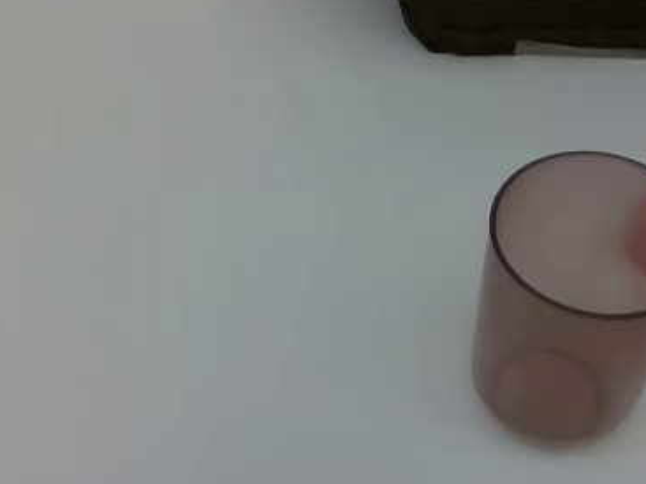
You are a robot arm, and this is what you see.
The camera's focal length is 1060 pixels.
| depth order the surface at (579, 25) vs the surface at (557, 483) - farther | the surface at (579, 25) |
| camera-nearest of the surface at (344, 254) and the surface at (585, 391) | the surface at (585, 391) |
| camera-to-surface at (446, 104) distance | 50.6 centimeters |
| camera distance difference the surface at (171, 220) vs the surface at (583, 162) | 11.6 centimeters |
